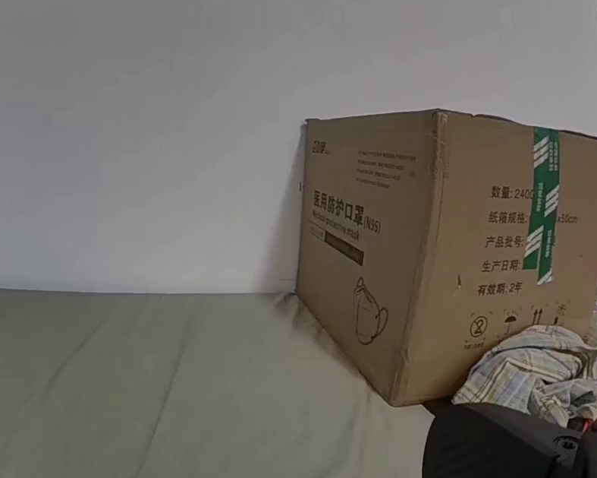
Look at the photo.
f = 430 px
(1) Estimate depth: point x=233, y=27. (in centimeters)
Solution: around 107 centimeters
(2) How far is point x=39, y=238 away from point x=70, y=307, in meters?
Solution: around 0.23 meters
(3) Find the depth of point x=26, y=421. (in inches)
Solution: around 20 inches
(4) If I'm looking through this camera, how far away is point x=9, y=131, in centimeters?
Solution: around 94 centimeters
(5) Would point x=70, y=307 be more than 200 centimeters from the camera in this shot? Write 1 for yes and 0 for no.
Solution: 0
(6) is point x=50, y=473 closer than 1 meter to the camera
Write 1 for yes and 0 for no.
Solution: 1
